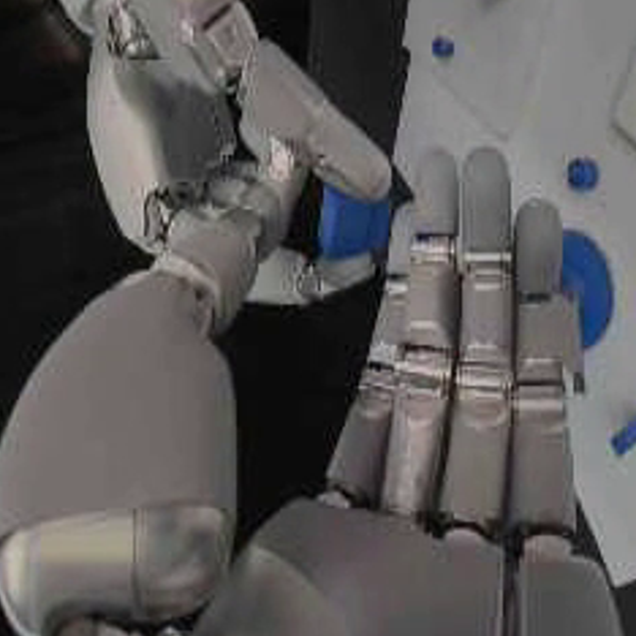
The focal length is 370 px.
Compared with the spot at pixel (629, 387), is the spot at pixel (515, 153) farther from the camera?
yes
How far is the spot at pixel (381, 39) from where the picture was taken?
378 mm
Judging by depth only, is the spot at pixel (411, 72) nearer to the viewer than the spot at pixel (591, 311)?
no
